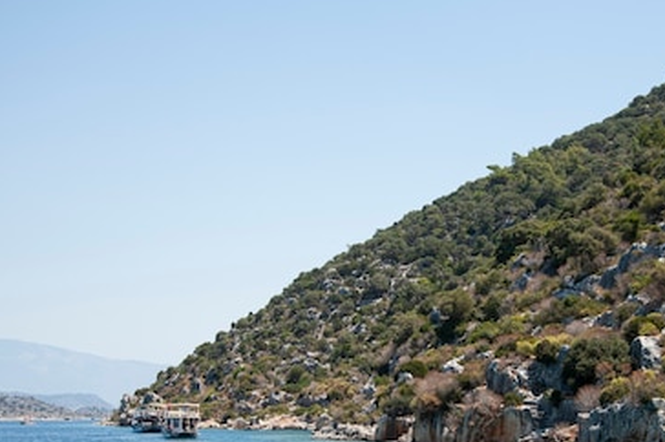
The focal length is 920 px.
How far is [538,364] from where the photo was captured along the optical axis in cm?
7792

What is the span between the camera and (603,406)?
67.7 metres

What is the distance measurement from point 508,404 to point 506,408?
1.25 feet

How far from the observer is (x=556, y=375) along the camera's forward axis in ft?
246

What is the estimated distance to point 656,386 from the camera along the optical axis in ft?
213

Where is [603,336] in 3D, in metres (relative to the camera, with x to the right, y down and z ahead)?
(23.13, 9.87, 76.18)

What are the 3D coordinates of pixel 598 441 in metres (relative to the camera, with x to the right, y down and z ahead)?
(19.97, 16.55, 66.70)

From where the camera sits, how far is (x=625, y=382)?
2666 inches

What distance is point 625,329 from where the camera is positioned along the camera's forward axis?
7684cm

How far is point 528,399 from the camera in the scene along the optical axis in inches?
2974

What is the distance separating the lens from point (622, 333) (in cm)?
7739

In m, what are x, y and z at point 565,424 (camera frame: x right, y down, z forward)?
(18.75, 16.41, 71.79)

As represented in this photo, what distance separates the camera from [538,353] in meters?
77.6
